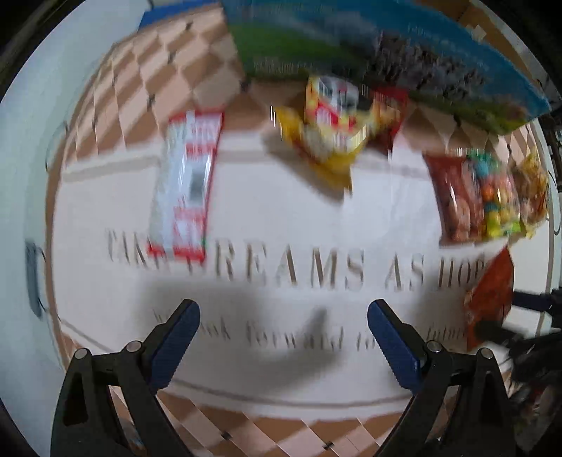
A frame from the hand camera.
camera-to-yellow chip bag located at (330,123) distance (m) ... 0.148
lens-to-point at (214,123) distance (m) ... 0.176
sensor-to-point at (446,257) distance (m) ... 0.170
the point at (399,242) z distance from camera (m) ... 0.175
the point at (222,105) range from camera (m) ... 0.175
